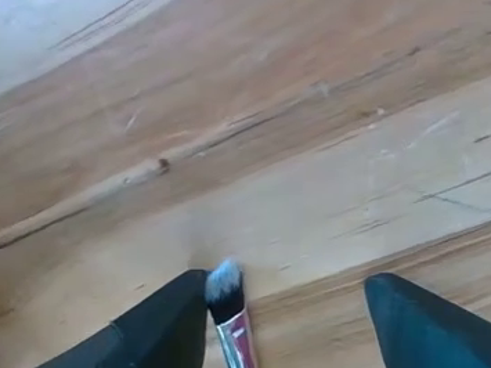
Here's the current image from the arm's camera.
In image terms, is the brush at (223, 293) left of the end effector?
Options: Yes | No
Yes
